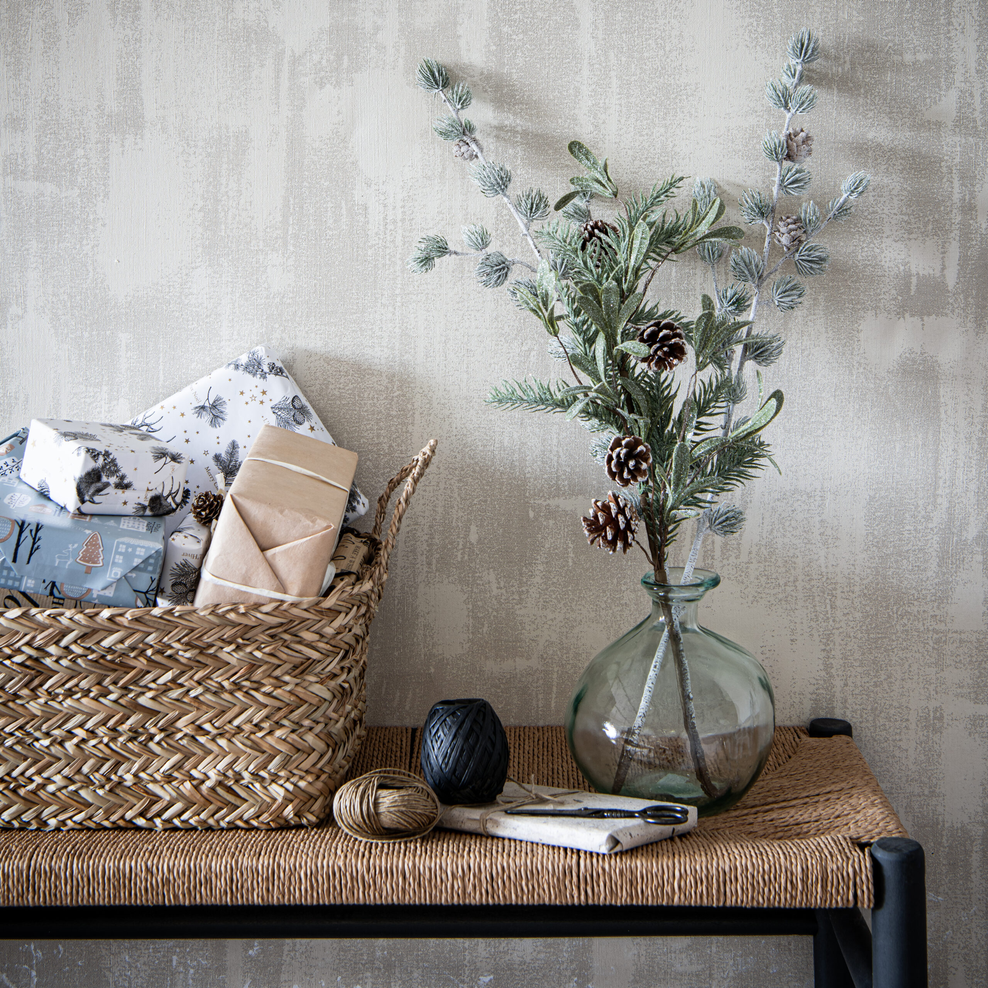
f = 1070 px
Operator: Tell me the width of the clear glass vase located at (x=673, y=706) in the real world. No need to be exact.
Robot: 0.18 metres
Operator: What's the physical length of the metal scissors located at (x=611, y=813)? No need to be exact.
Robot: 0.15 metres
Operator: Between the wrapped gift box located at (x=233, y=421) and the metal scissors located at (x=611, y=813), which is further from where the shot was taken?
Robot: The wrapped gift box
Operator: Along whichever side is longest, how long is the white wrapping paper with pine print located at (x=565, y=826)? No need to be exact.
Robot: 0.20 metres
